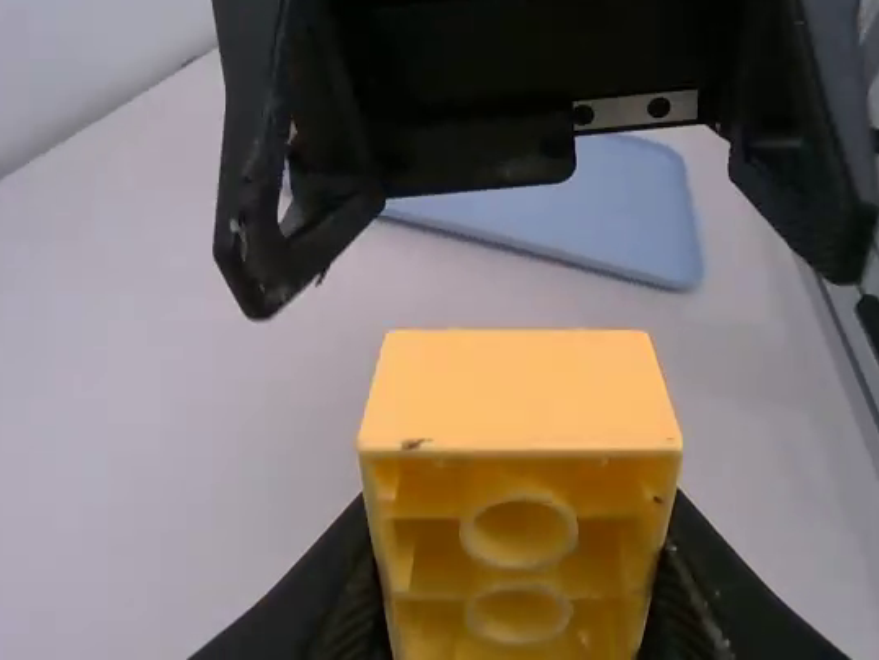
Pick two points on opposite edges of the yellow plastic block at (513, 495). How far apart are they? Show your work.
True span ≈ 3.3 cm
Edges: (365, 495), (673, 495)
Span in the image = 673 - 365 = 308 px
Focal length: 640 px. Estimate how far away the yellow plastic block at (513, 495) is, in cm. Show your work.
Distance from the camera = focal length × true span / span in the image = 640 × 3.3 / 308 = 6.9 cm
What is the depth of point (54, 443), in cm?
32.8
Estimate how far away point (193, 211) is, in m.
0.501
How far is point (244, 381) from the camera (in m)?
0.383
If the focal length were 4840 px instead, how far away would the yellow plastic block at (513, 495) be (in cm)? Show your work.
Distance from the camera = focal length × true span / span in the image = 4840 × 3.3 / 308 = 51.9 cm
